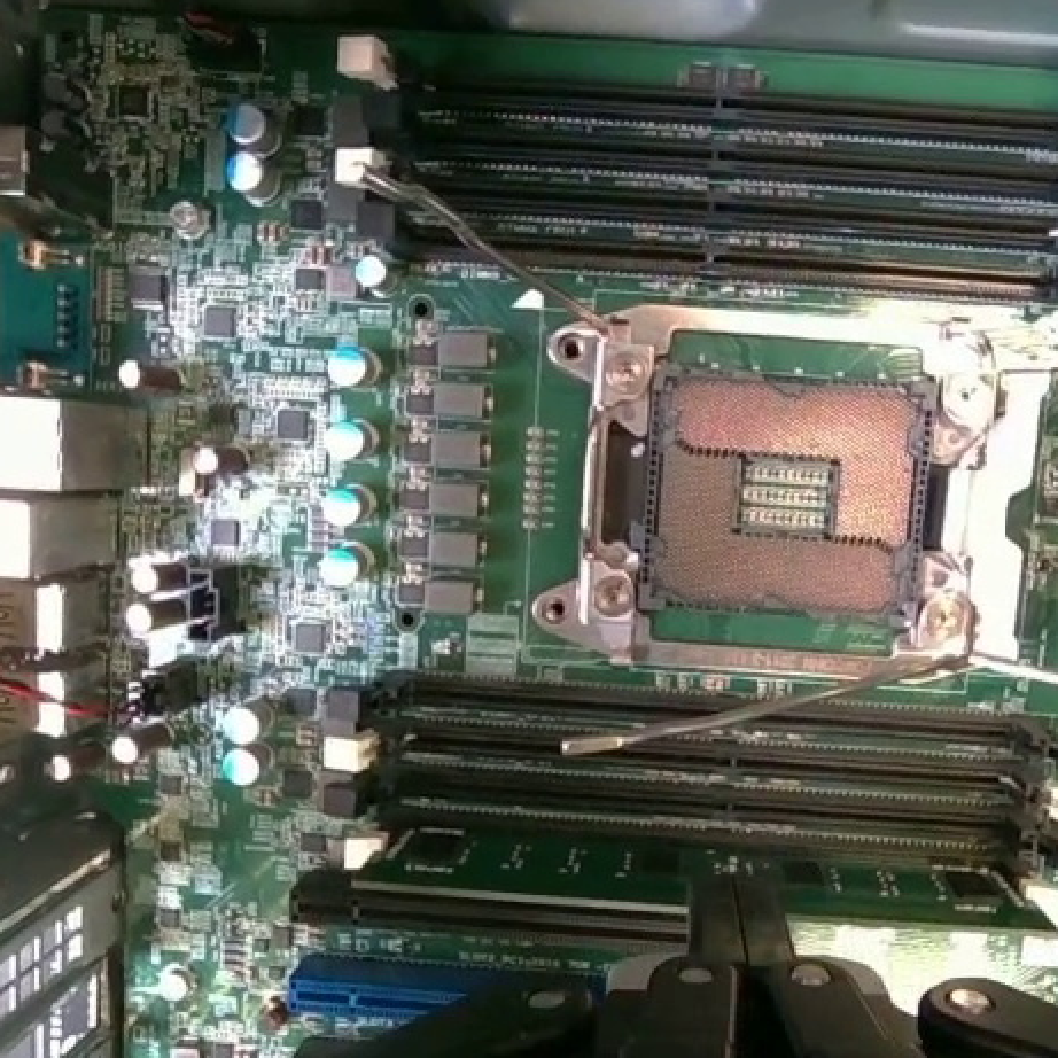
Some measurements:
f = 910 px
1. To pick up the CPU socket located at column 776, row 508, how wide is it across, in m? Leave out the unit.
0.085
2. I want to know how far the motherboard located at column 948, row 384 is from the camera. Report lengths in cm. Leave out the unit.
18.6
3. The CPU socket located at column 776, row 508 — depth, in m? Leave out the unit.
0.194
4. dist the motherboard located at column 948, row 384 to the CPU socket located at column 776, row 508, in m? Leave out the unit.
0.044
